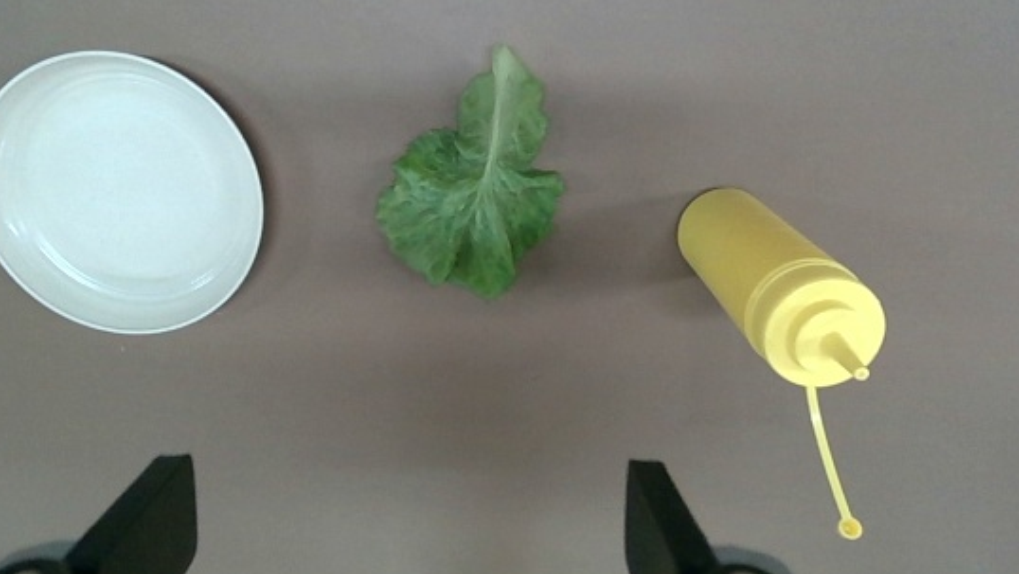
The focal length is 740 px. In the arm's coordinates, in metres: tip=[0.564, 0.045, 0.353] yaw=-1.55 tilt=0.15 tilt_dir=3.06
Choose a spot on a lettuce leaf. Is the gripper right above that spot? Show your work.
Lettuce leaf: at (474, 184)
Spot straight below the gripper: (453, 165)
Offset right in the picture ≈ 0.014 m
Offset up in the picture ≈ -0.011 m
Picture right, in the arm's axes = (cos(yaw), sin(yaw)) = (cos(-1.55), sin(-1.55)) = (0.021, -1.000)
Picture up, in the arm's axes = (-sin(yaw), cos(yaw)) = (1.000, 0.021)
Move = offset right * picture right + offset up * picture up = 0.014 * (0.021, -1.000) + (-0.011) * (1.000, 0.021) = (-0.011, -0.014) m
New position = tip + move = (0.564, 0.045) + (-0.011, -0.014) = (0.553, 0.031) m
Distance to move = sqrt((-0.011)^2 + (-0.014)^2) = 0.018 m
Lined up (within 0.02 m)? 0.018 < 0.02, so yes
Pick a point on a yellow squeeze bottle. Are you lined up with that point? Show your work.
Yellow squeeze bottle: at (779, 285)
Spot straight below the gripper: (453, 165)
Offset right in the picture ≈ 0.166 m
Offset up in the picture ≈ -0.033 m
Picture right, in the arm's axes = (cos(yaw), sin(yaw)) = (cos(-1.55), sin(-1.55)) = (0.021, -1.000)
Picture up, in the arm's axes = (-sin(yaw), cos(yaw)) = (1.000, 0.021)
Move = offset right * picture right + offset up * picture up = 0.166 * (0.021, -1.000) + (-0.033) * (1.000, 0.021) = (-0.030, -0.167) m
New position = tip + move = (0.564, 0.045) + (-0.030, -0.167) = (0.534, -0.122) m
Distance to move = sqrt((-0.030)^2 + (-0.167)^2) = 0.170 m
Lined up (within 0.02 m)? 0.170 >= 0.02, so no
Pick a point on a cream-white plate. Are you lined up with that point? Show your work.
Cream-white plate: at (118, 188)
Spot straight below the gripper: (453, 165)
Offset right in the picture ≈ -0.235 m
Offset up in the picture ≈ -0.014 m
Picture right, in the arm's axes = (cos(yaw), sin(yaw)) = (cos(-1.55), sin(-1.55)) = (0.021, -1.000)
Picture up, in the arm's axes = (-sin(yaw), cos(yaw)) = (1.000, 0.021)
Move = offset right * picture right + offset up * picture up = -0.235 * (0.021, -1.000) + (-0.014) * (1.000, 0.021) = (-0.019, 0.235) m
New position = tip + move = (0.564, 0.045) + (-0.019, 0.235) = (0.545, 0.280) m
Distance to move = sqrt((-0.019)^2 + 0.235^2) = 0.236 m
Lined up (within 0.02 m)? 0.236 >= 0.02, so no
